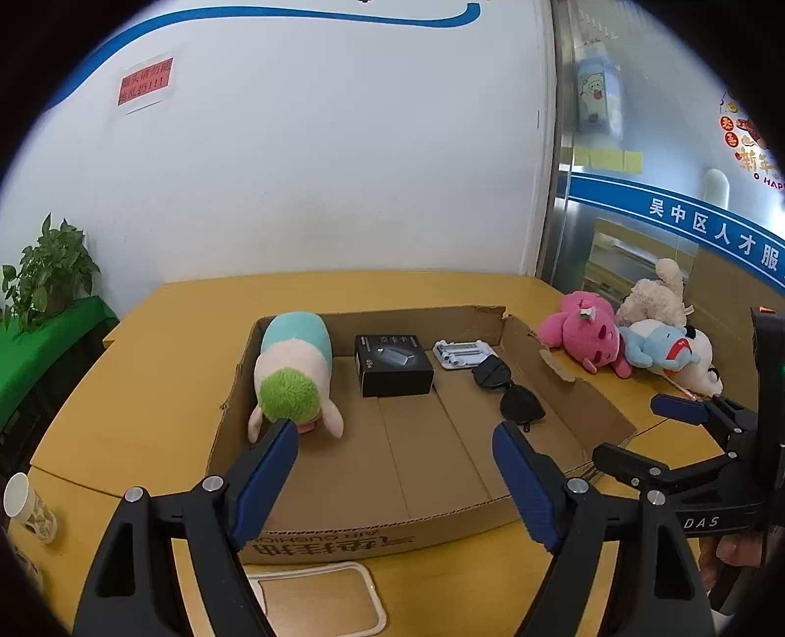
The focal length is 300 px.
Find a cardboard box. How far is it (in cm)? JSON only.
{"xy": [410, 476], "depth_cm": 30.0}
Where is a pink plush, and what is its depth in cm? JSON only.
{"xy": [584, 326], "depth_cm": 48.7}
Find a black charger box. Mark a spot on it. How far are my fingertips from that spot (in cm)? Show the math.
Where the fingertips would meet: at (394, 417), depth: about 13.1 cm
Black charger box: at (393, 366), depth: about 40.2 cm
Ahead = object depth - fingertip depth = 40.2 - 13.1 = 27.1 cm
Right of the fingertips: about -0.1 cm
Down from the fingertips: about 0.2 cm
Distance = sqrt(ahead^2 + right^2 + down^2) = sqrt(27.1^2 + (-0.1)^2 + 0.2^2) = 27.1 cm
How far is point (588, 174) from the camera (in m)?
0.76
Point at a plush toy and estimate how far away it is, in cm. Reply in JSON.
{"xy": [293, 370], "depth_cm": 28.8}
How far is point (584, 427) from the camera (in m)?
0.34
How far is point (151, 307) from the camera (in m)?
0.62
